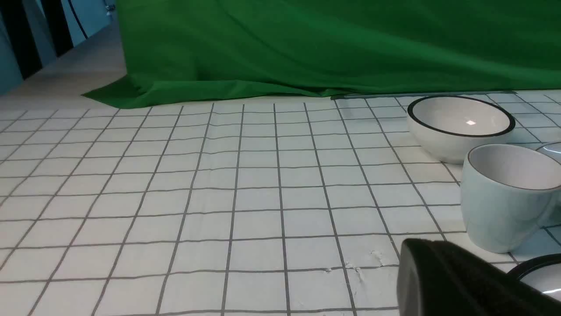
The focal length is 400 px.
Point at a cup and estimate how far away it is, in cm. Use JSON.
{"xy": [504, 202], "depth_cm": 29.7}
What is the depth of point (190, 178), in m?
0.445
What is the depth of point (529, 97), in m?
0.624
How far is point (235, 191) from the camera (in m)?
0.422
